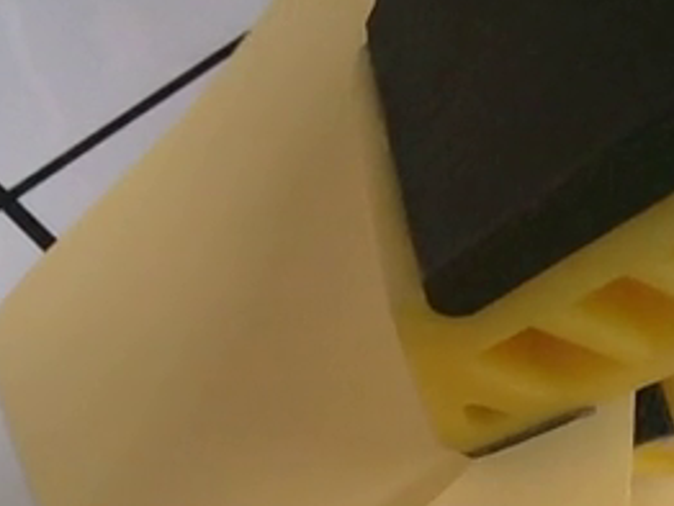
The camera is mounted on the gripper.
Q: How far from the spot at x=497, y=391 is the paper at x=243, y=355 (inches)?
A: 4 in.
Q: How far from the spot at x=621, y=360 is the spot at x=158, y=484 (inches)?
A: 4 in.
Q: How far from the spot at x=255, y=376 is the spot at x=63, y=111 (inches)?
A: 4 in.
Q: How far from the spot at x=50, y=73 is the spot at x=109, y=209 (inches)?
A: 2 in.
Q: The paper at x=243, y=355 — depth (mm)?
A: 187 mm.
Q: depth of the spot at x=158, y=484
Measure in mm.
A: 171 mm.
